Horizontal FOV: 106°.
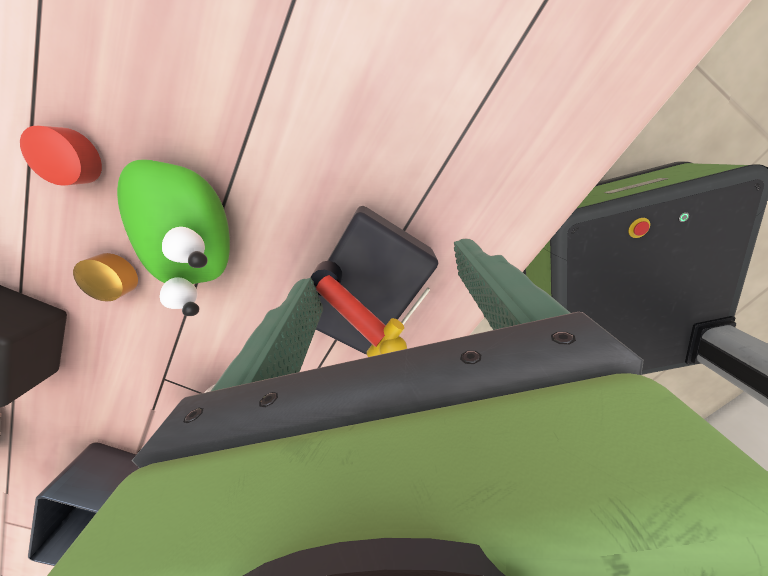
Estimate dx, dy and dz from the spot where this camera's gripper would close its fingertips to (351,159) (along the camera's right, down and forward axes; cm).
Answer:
(-2.4, -8.6, 2.4)

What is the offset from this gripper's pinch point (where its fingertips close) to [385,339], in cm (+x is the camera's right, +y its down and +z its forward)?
(0.0, 3.8, -1.4)

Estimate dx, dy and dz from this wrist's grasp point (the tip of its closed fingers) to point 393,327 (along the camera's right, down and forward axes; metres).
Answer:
(0.005, 0.030, -0.017)

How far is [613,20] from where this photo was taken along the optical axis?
0.177 metres

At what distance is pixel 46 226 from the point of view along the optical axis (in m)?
0.229

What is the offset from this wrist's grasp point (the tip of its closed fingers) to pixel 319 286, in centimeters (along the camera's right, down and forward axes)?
(-4.2, 0.6, 0.1)

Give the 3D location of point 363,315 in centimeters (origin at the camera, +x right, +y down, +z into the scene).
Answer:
(-1.3, 1.7, 17.7)

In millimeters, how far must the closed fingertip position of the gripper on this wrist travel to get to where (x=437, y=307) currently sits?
92

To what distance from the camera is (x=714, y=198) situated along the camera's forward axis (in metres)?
0.657

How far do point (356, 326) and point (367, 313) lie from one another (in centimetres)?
1.0

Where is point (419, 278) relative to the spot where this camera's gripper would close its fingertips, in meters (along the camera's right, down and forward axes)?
(0.025, 0.000, 0.025)

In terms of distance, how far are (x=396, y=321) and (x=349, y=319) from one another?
3.0 cm

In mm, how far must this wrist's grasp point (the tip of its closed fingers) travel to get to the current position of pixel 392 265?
23

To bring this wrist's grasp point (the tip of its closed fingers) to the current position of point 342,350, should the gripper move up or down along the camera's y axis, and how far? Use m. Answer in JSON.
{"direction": "down", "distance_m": 0.068}

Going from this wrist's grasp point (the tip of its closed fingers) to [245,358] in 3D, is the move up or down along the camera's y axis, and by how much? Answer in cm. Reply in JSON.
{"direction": "down", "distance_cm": 3.5}

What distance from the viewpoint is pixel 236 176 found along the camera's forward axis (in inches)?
8.42

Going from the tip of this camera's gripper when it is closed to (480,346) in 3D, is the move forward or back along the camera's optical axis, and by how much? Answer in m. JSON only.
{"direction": "back", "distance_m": 0.116}

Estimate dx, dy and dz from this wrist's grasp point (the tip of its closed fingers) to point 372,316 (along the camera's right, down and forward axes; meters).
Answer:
(-0.008, 0.025, -0.007)

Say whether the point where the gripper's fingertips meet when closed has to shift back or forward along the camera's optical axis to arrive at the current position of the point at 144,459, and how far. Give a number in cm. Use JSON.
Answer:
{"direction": "back", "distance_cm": 12.0}

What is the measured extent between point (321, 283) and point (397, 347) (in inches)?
2.49
